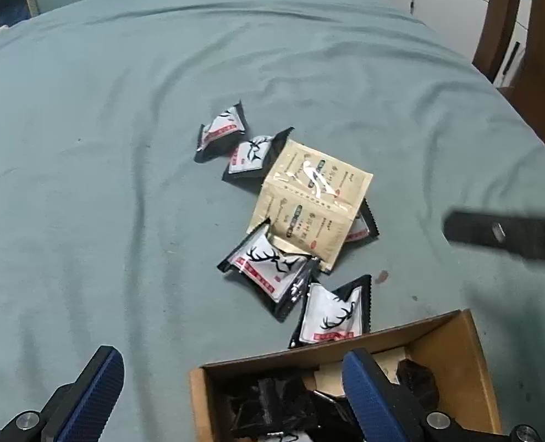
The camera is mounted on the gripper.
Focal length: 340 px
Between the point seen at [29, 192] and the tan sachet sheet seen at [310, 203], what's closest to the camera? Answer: tan sachet sheet
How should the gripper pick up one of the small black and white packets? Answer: Pinch it gently across its middle so the wrapper doesn't tear or get crushed.
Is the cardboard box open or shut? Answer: The cardboard box is open at the top.
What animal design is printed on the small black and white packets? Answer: A black antlered deer head
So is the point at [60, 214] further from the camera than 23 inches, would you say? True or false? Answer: False.
